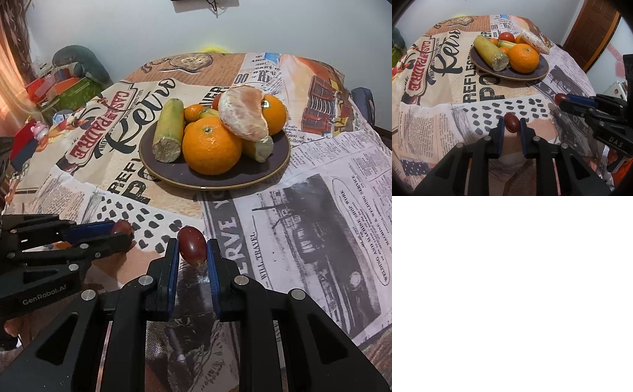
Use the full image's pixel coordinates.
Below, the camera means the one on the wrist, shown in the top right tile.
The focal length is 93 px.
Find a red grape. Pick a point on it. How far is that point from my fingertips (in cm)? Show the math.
Where the fingertips would meet: at (512, 121), depth: about 13.1 cm
Red grape: at (512, 122), depth: about 11.5 cm
Forward = object depth - fingertip depth = 11.5 - 13.1 = -1.6 cm
Right of the fingertips: about -0.1 cm
Down from the fingertips: about -0.2 cm
Distance = sqrt(forward^2 + right^2 + down^2) = sqrt((-1.6)^2 + (-0.1)^2 + (-0.2)^2) = 1.6 cm
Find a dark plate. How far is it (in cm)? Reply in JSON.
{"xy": [540, 72], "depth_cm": 19.2}
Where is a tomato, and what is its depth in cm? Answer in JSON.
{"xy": [506, 37], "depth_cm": 21.4}
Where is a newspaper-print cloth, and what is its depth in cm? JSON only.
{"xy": [437, 84], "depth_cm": 13.5}
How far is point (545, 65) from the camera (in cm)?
21.4
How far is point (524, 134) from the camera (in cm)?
8.6
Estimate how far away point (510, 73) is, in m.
0.174
